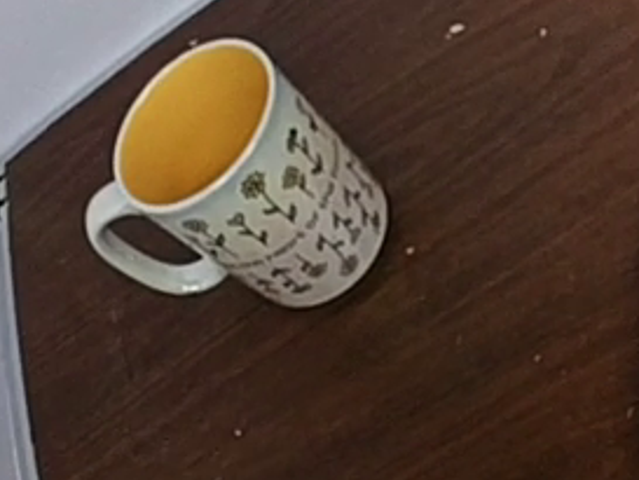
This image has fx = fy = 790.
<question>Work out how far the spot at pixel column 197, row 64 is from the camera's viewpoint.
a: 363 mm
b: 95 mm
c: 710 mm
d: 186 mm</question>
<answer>a</answer>
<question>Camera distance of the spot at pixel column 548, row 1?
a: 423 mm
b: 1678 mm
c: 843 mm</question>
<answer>a</answer>
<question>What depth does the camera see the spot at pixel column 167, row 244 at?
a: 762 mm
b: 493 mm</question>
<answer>b</answer>
